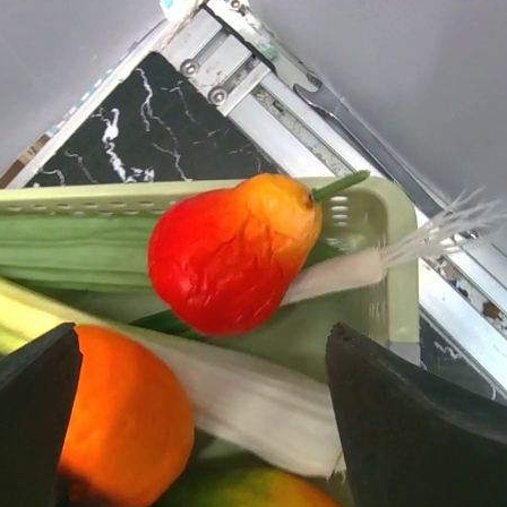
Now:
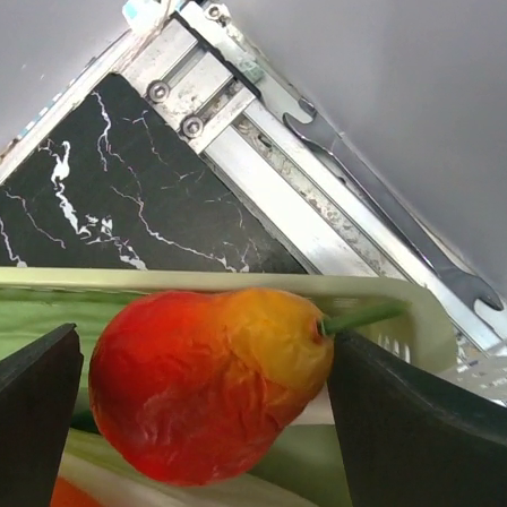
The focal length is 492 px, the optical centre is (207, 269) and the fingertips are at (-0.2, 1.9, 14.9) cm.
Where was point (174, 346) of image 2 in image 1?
[207, 218]
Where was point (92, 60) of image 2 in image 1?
[134, 44]
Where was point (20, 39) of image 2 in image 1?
[81, 25]
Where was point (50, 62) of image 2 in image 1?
[102, 45]
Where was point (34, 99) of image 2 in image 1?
[88, 76]
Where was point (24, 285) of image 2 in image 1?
[92, 201]
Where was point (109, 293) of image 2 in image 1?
[158, 207]
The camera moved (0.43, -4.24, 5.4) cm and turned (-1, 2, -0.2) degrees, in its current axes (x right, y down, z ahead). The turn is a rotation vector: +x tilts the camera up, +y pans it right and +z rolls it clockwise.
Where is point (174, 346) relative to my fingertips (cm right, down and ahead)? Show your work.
Match in image 1: (207, 218)
Lens distortion: small
With the camera's turn undone = (207, 218) rotated by (1, -2, 0.2) degrees = (190, 209)
Disparity in y = 209 − 346 = -137 px
Pixels from centre = 209 − 269 = -60 px
Depth = (focal length × move down − pixels from centre × move ahead) ÷ disparity = (492 × (-4.24) − (-60) × 5.4) ÷ (-137) = (-2086.08 − (-324)) ÷ (-137) = -1762.08 ÷ (-137) = 12.9 cm
Right of the camera = (x − centre x) × depth ÷ focal length = (174 − 207) × 12.9 ÷ 492 = -0.9 cm
Down from the camera = (y − centre y) × depth ÷ focal length = (346 − 269) × 12.9 ÷ 492 = 2.0 cm
From the fingertips = (right, down, depth) − fingertips = (-0.9, 2.0, 12.9) − (-0.2, 1.9, 14.9) = (-0.7, 0.1, -2.0) cm
Between the fingers? maybe
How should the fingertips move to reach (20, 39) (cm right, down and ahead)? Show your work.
Match in image 1: (81, 25)
Lens distortion: small
With the camera's turn undone = (81, 25) rotated by (1, -2, 0.2) degrees = (62, 11)
Disparity in x = 62 − 20 = 42 px
Pixels from centre = 62 − 207 = -145 px
Depth = (focal length × move right − pixels from centre × move ahead) ÷ disparity = (492 × 0.43 − (-145) × 5.4) ÷ 42 = (211.56 − (-783)) ÷ 42 = 994.56 ÷ 42 = 23.7 cm
Right of the camera ≈ -9.1 cm
Down from the camera ≈ -11.2 cm
From the fingertips = (right, down, depth) − fingertips = (-9.1, -11.2, 23.7) − (-0.2, 1.9, 14.9) = (-8.9, -13.1, 8.8) cm
Between the fingers? no
